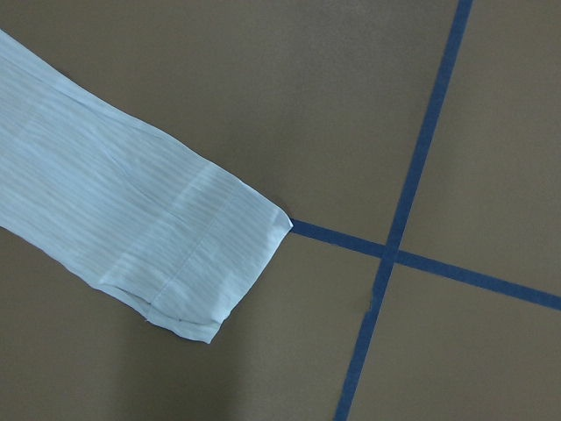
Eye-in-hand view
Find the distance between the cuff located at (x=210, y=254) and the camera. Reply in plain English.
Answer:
The estimated depth of the cuff located at (x=210, y=254) from the camera is 11.7 inches.
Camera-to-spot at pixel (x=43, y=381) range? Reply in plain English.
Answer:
The camera is separated from the spot at pixel (x=43, y=381) by 11.7 inches.
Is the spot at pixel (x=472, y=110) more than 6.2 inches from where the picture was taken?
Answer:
Yes.
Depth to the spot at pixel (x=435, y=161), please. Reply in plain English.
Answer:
The distance from the camera to the spot at pixel (x=435, y=161) comes out to 11.8 inches.
